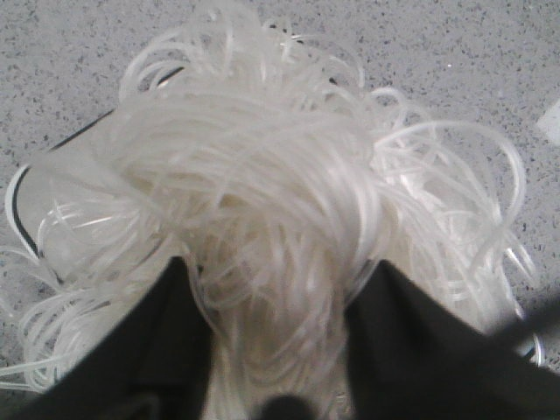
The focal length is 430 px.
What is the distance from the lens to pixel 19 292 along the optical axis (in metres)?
0.19

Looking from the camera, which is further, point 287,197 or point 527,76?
point 527,76

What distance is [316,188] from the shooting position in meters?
0.11

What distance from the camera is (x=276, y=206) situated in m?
0.11

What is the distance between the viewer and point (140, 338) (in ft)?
0.26

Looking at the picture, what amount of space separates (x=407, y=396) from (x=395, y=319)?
1.9 centimetres

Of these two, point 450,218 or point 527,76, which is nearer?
point 450,218

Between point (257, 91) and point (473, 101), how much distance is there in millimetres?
149

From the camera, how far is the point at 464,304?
0.618 feet

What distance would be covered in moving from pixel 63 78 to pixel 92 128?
1.29 inches

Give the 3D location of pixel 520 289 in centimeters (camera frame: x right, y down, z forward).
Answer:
(11.9, 4.9, 21.5)

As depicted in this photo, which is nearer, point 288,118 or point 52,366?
point 288,118

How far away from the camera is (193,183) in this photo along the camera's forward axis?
0.12m

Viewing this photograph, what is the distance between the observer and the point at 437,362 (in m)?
0.07

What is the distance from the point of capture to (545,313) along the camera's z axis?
0.21 metres

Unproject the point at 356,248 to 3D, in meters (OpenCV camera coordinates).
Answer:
(0.020, 0.015, 0.113)

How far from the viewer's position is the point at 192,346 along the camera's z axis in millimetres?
93

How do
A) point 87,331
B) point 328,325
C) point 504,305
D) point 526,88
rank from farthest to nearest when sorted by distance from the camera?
1. point 526,88
2. point 504,305
3. point 87,331
4. point 328,325

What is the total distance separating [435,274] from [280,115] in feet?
0.28

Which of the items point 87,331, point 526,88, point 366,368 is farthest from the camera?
point 526,88

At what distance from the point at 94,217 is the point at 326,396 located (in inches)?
4.87

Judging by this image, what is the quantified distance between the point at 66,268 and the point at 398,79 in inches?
7.51

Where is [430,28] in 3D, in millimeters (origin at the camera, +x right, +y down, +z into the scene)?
(86, -93, 247)
